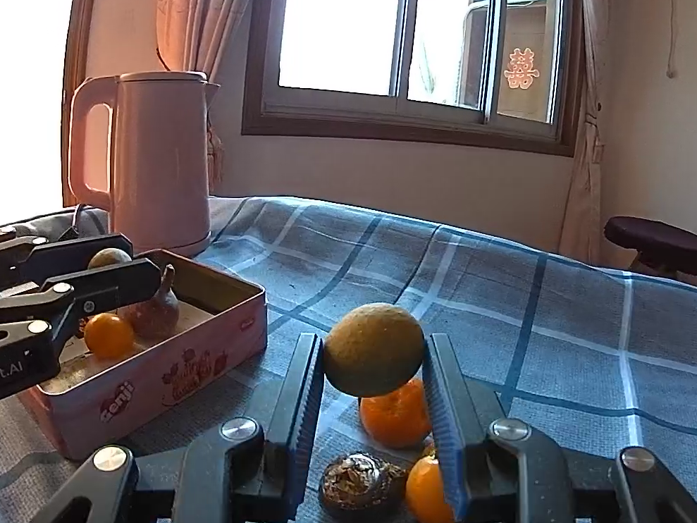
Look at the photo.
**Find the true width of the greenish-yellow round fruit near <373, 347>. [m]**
0.027 m

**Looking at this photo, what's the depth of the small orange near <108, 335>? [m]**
0.275 m

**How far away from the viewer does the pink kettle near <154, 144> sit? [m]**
0.464 m

